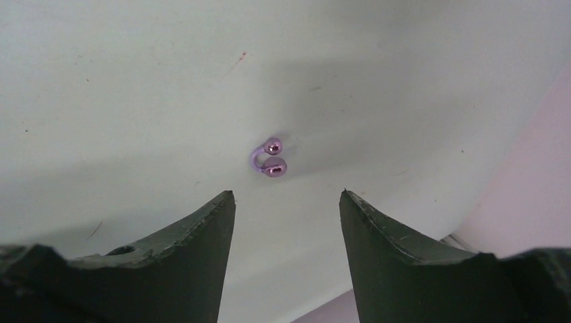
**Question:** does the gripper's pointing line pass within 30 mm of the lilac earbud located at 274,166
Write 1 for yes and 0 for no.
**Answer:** 0

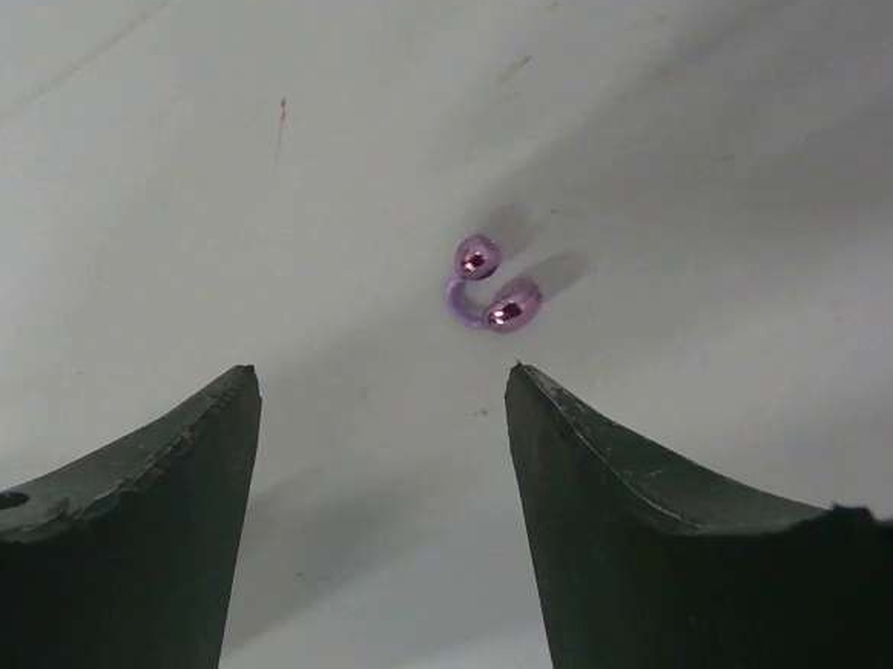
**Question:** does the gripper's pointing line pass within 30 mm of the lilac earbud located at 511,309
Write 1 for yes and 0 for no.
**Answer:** 0

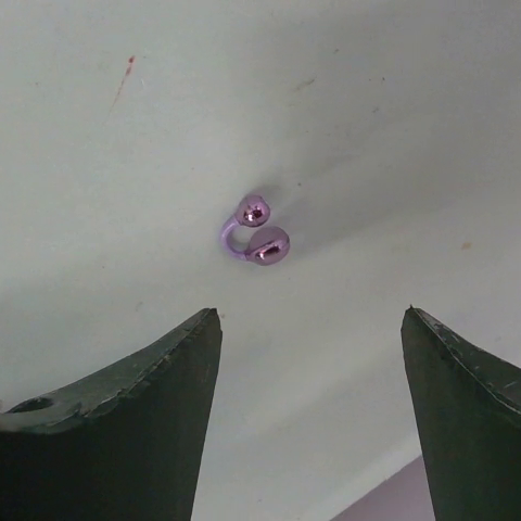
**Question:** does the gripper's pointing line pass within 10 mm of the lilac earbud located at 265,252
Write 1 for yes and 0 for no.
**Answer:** 0

